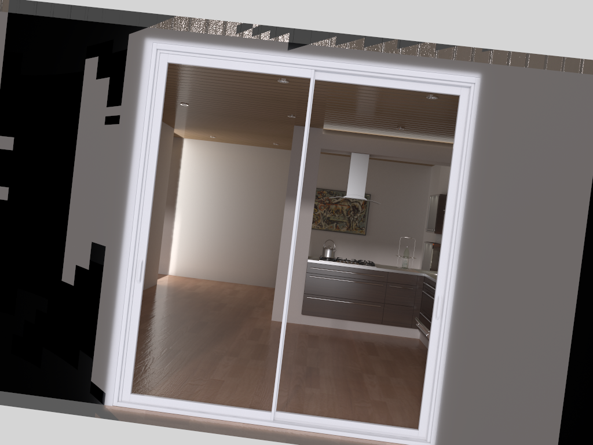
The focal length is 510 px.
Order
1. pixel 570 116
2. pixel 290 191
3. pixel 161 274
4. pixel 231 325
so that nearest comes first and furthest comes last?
pixel 570 116, pixel 231 325, pixel 290 191, pixel 161 274

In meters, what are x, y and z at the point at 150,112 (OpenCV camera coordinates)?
(-1.04, -0.78, 3.65)

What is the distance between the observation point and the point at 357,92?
4.77m

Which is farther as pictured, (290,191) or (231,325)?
(290,191)

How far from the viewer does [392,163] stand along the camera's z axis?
9.91m

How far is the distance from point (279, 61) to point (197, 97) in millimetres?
2539

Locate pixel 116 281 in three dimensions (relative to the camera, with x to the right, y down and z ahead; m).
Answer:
(-1.28, 0.42, 3.66)

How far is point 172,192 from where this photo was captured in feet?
33.1

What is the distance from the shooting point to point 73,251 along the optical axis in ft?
12.0

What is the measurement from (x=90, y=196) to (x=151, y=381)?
1.64m

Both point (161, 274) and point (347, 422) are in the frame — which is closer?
point (347, 422)

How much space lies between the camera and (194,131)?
885 centimetres

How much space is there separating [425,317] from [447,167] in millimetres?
2695

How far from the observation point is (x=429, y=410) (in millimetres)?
3642

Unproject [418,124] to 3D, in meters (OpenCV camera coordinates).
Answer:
(1.42, -1.13, 5.97)

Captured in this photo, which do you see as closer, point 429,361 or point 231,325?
point 429,361

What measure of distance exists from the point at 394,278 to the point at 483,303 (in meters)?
3.38

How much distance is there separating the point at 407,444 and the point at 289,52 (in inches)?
113

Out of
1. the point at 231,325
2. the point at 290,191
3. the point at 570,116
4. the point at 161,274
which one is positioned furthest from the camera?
the point at 161,274

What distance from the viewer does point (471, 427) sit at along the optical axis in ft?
11.8

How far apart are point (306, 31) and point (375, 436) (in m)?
2.88

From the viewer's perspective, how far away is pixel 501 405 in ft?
11.7

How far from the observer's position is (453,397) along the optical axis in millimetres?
3583
